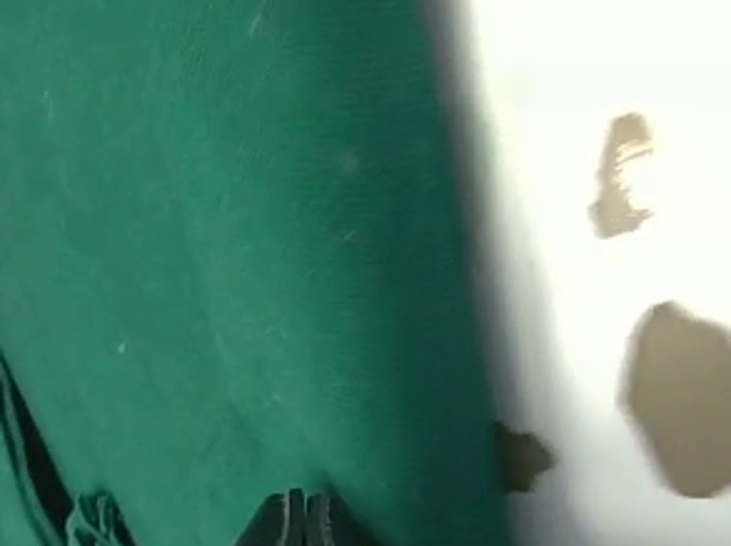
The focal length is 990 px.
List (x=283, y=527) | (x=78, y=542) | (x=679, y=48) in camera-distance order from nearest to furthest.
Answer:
(x=679, y=48), (x=283, y=527), (x=78, y=542)

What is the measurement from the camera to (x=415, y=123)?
104mm

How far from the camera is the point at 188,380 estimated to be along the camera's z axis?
0.179 metres

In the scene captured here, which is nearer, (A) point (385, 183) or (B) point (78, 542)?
(A) point (385, 183)

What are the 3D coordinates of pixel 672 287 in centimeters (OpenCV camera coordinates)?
(2.7, 0.1, 8.8)

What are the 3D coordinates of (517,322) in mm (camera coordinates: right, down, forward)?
(16, 5, 105)

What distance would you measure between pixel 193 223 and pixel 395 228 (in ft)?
0.137

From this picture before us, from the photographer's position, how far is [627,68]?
8.6 centimetres

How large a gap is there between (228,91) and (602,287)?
0.048 meters

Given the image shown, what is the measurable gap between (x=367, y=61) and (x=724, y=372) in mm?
46

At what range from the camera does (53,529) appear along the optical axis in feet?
0.940

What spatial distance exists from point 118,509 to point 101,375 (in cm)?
4.5

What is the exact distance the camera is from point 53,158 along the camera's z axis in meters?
0.200

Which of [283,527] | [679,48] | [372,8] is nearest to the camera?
[679,48]

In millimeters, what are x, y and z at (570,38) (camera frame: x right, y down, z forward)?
(18, -20, 90)

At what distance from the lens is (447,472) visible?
0.369 feet

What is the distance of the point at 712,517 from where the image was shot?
9.2cm

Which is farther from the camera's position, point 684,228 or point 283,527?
point 283,527

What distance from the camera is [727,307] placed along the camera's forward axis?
0.276 ft

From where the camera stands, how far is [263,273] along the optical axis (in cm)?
11.9

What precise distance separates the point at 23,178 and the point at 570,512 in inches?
6.21
